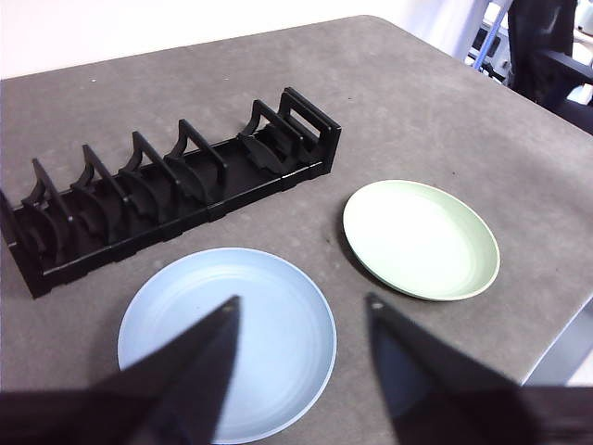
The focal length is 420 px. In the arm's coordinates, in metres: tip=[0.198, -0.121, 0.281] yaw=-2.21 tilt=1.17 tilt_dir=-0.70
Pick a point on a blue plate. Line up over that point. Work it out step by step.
Blue plate: pixel (264, 337)
Going straight down, the gripper lands: below the image
Offset right in the image ≈ -0.002 m
Offset up in the image ≈ 0.145 m
Image right, in the arm's axes = (cos(yaw), sin(yaw)) = (cos(-2.21), sin(-2.21)) = (-0.597, -0.803)
Image up, in the arm's axes = (-sin(yaw), cos(yaw)) = (0.803, -0.597)
Move = offset right · image right + offset up · image up = -0.002 · (-0.597, -0.803) + 0.145 · (0.803, -0.597) = (0.118, -0.085) m
New position = tip + move = (0.198, -0.121) + (0.118, -0.085) = (0.316, -0.206) m
Distance to move = √(0.118² + (-0.085)²) = 0.145 m
Lined up before moving (within 0.02 m)? 0.145 ≥ 0.02, so no
